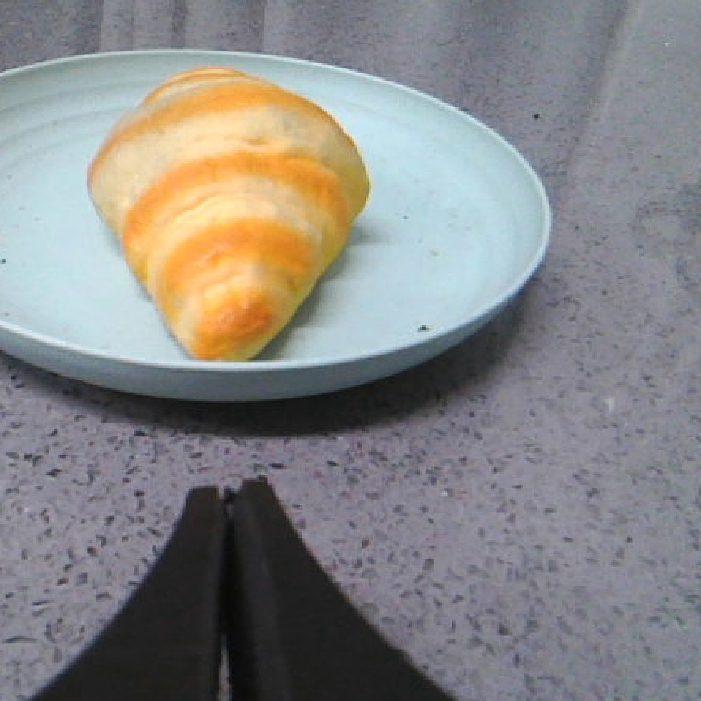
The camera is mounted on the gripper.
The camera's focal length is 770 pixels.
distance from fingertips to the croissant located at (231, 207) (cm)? 11cm from the fingertips.
